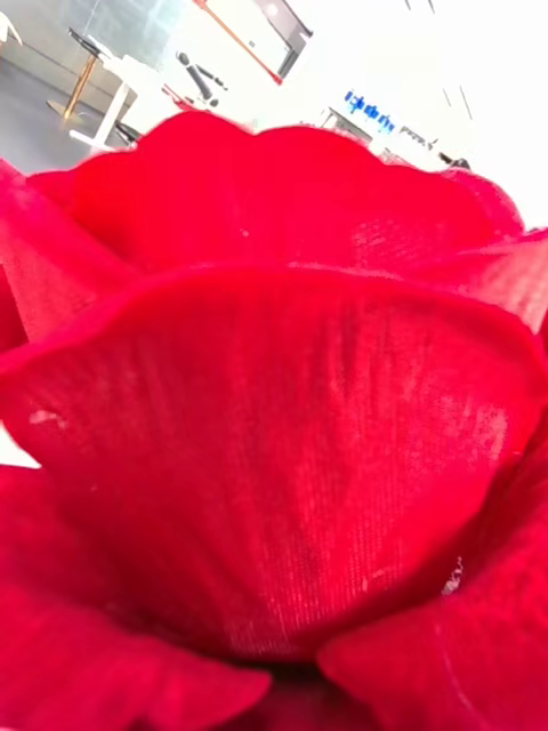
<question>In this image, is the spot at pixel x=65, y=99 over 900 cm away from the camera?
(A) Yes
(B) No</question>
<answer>B</answer>
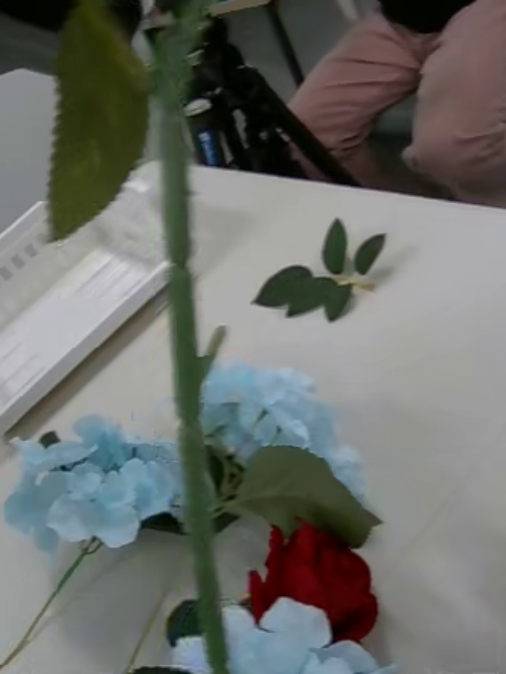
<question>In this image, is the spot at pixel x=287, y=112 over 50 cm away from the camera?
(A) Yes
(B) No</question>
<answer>A</answer>
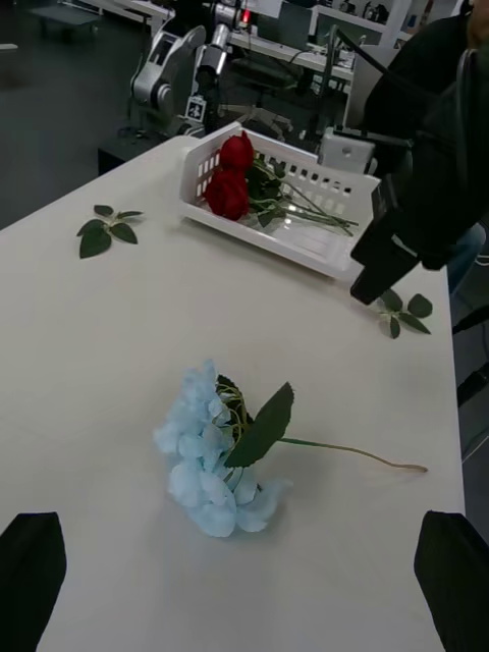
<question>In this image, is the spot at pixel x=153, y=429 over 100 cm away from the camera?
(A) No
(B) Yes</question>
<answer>A</answer>
